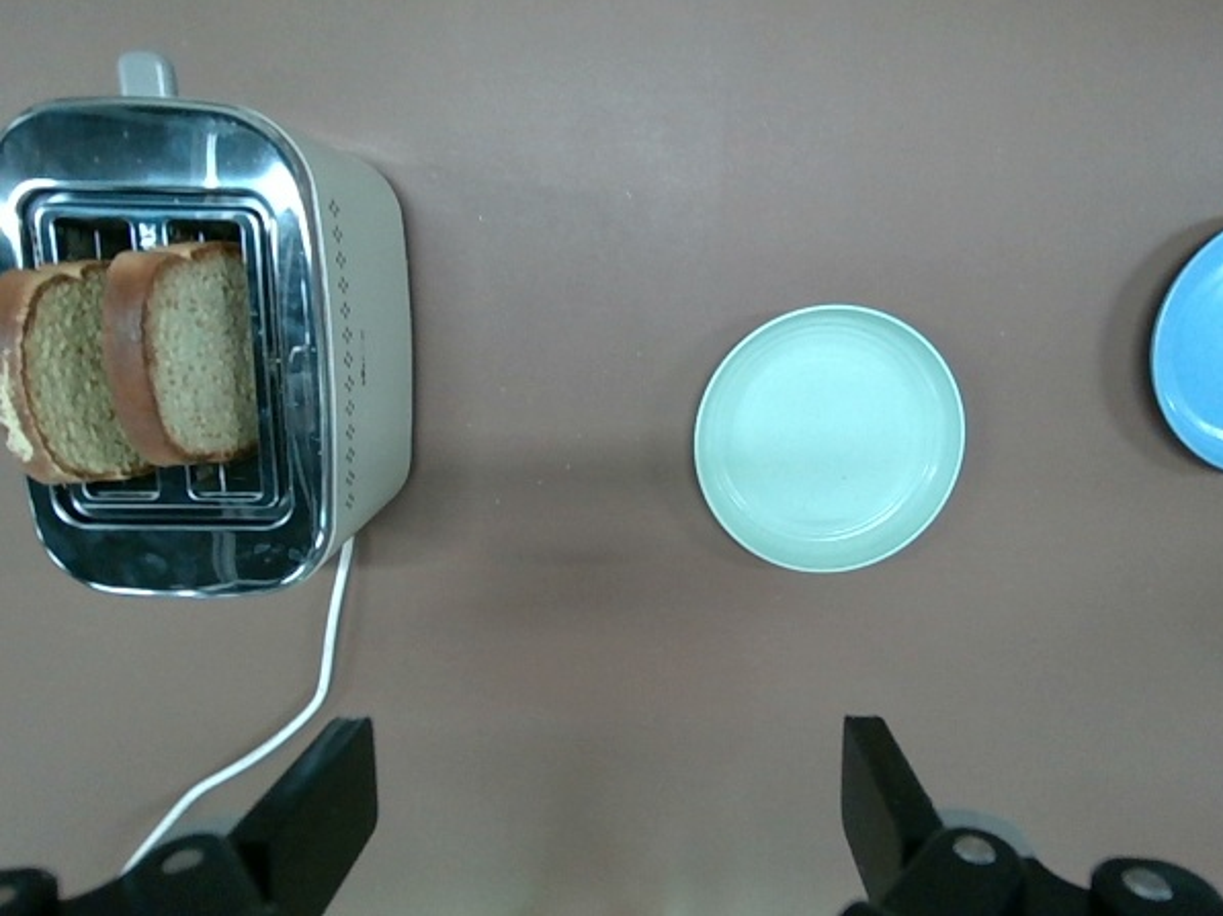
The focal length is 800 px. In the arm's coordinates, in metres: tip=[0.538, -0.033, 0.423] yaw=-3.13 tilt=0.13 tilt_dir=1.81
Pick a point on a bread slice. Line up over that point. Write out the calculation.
Bread slice: at (179, 351)
Going straight down, the gripper lands at: (629, 392)
Gap right in the picture: about -0.203 m
Gap up in the picture: about 0.058 m
Picture right, in the arm's axes = (cos(yaw), sin(yaw)) = (cos(-3.13), sin(-3.13)) = (-1.000, -0.012)
Picture up, in the arm's axes = (-sin(yaw), cos(yaw)) = (0.012, -1.000)
Move = gap right * picture right + gap up * picture up = -0.203 * (-1.000, -0.012) + 0.058 * (0.012, -1.000) = (0.204, -0.056) m
New position = tip + move = (0.538, -0.033) + (0.204, -0.056) = (0.742, -0.089) m
Distance to move = sqrt(0.204^2 + (-0.056)^2) = 0.212 m
Lined up before the move (within 0.02 m)? 0.212 >= 0.02, so no
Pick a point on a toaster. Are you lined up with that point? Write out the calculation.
Toaster: at (144, 169)
Going straight down, the gripper lands at: (629, 392)
Gap right in the picture: about -0.220 m
Gap up in the picture: about 0.142 m
Picture right, in the arm's axes = (cos(yaw), sin(yaw)) = (cos(-3.13), sin(-3.13)) = (-1.000, -0.012)
Picture up, in the arm's axes = (-sin(yaw), cos(yaw)) = (0.012, -1.000)
Move = gap right * picture right + gap up * picture up = -0.220 * (-1.000, -0.012) + 0.142 * (0.012, -1.000) = (0.222, -0.139) m
New position = tip + move = (0.538, -0.033) + (0.222, -0.139) = (0.760, -0.172) m
Distance to move = sqrt(0.222^2 + (-0.139)^2) = 0.262 m
Lined up (within 0.02 m)? 0.262 >= 0.02, so no
